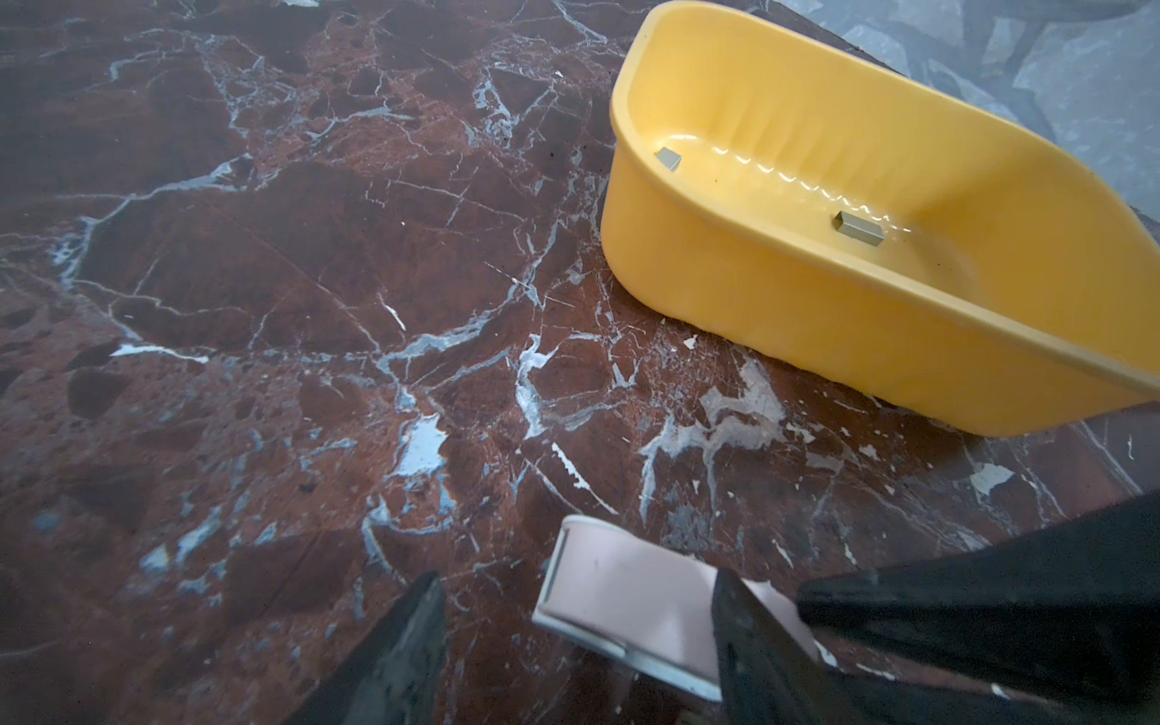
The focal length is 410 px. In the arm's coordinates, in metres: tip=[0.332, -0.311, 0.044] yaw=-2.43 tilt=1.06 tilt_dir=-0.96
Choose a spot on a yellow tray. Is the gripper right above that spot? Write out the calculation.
Yellow tray: at (753, 277)
Where the gripper would land: (566, 600)
Gap right in the picture ≈ 0.063 m
Gap up in the picture ≈ 0.093 m
Picture right, in the arm's axes = (cos(yaw), sin(yaw)) = (cos(-2.43), sin(-2.43)) = (-0.757, -0.653)
Picture up, in the arm's axes = (-sin(yaw), cos(yaw)) = (0.653, -0.757)
Move = gap right * picture right + gap up * picture up = 0.063 * (-0.757, -0.653) + 0.093 * (0.653, -0.757) = (0.013, -0.112) m
New position = tip + move = (0.332, -0.311) + (0.013, -0.112) = (0.345, -0.423) m
Distance to move = sqrt(0.013^2 + (-0.112)^2) = 0.113 m
Lined up (within 0.02 m)? 0.113 >= 0.02, so no
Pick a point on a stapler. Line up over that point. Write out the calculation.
Stapler: at (628, 596)
Where the gripper would land: (566, 600)
Gap right in the picture ≈ 0.016 m
Gap up in the picture ≈ 0.001 m
Picture right, in the arm's axes = (cos(yaw), sin(yaw)) = (cos(-2.43), sin(-2.43)) = (-0.757, -0.653)
Picture up, in the arm's axes = (-sin(yaw), cos(yaw)) = (0.653, -0.757)
Move = gap right * picture right + gap up * picture up = 0.016 * (-0.757, -0.653) + 0.001 * (0.653, -0.757) = (-0.011, -0.011) m
New position = tip + move = (0.332, -0.311) + (-0.011, -0.011) = (0.321, -0.322) m
Distance to move = sqrt((-0.011)^2 + (-0.011)^2) = 0.016 m
Lined up already (within 0.02 m)? 0.016 < 0.02, so yes
